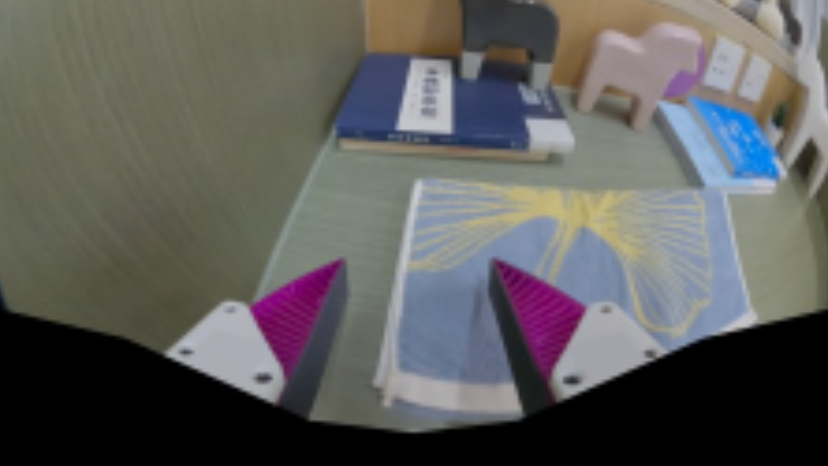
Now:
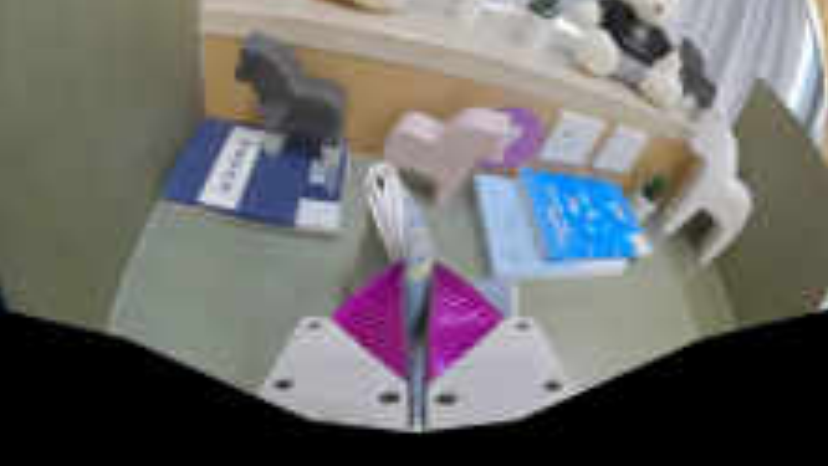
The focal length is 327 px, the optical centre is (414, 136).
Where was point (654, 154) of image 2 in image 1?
[774, 86]
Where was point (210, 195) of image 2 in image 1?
[411, 123]
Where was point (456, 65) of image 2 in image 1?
out of view
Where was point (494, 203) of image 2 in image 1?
[681, 125]
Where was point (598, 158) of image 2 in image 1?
[741, 86]
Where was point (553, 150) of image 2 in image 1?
[712, 76]
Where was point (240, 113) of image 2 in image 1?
[412, 44]
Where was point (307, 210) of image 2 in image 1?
[538, 129]
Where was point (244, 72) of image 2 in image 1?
out of view
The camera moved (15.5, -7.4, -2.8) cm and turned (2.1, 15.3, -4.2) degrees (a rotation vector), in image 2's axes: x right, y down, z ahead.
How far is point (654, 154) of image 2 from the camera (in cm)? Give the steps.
In image 1: (774, 86)
Lens distortion: too large to triangulate
Depth ≈ 50.8 cm
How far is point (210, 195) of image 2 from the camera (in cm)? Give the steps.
In image 1: (411, 123)
Lens distortion: too large to triangulate
Depth ≈ 32.4 cm
